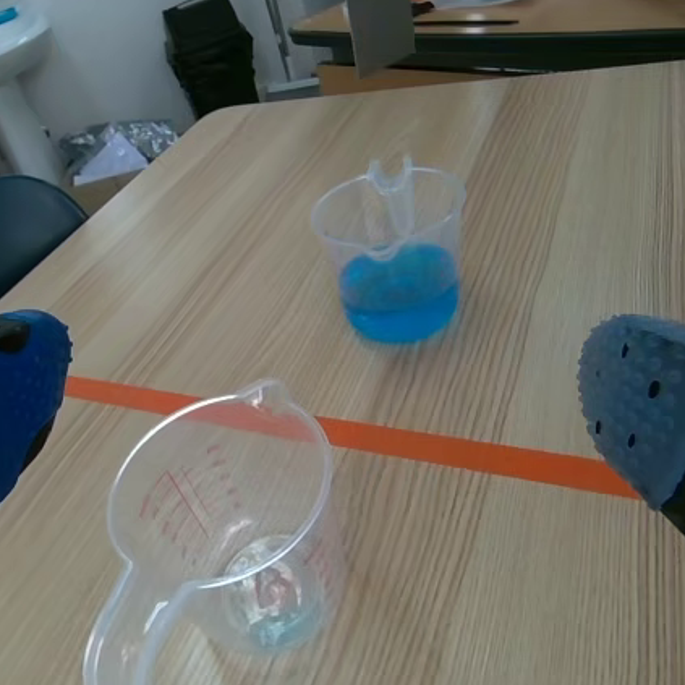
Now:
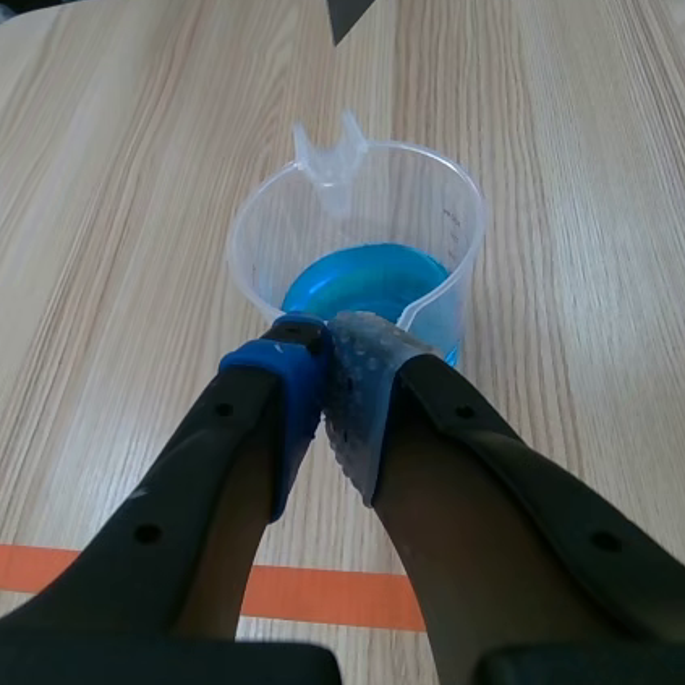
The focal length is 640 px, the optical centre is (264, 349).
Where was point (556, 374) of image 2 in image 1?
[518, 336]
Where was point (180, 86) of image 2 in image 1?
[324, 158]
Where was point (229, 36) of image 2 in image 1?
[367, 130]
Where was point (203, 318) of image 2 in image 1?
[296, 286]
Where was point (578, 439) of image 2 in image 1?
[519, 371]
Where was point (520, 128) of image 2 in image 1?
[551, 200]
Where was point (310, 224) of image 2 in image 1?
[371, 219]
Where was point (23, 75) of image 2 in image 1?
[218, 143]
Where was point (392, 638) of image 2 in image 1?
[358, 455]
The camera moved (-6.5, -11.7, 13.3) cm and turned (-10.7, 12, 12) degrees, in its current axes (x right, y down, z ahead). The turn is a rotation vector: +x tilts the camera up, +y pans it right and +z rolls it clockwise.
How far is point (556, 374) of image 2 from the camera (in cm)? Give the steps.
Match in image 1: (518, 336)
Lens distortion: small
Without the rotation = (518, 336) rotated by (10.7, -12, -12) degrees = (358, 181)
Parallax in x = 358 − 556 = -198 px
Pixels from centre = 358 − 264 = 94 px
Depth = (focal length × move right − pixels from centre × move ahead) / parallax = (640 × (-6.5) − 94 × 13.3) / (-198) = (-4160 − 1250.2) / (-198) = -5410.2 / (-198) = 27.3 cm
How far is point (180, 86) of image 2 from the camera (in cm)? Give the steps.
Match in image 1: (324, 158)
Lens distortion: small
Without the rotation = (324, 158) rotated by (10.7, -12, -12) degrees = (131, 22)
Parallax in y = 22 − 86 = -64 px
Pixels from centre = 22 − 349 = -327 px
Depth = (focal length × move down − pixels from centre × move ahead) / parallax = (640 × (-11.7) − (-327) × 13.3) / (-64) = (-7488 − (-4349.1)) / (-64) = -3138.9 / (-64) = 49.0 cm
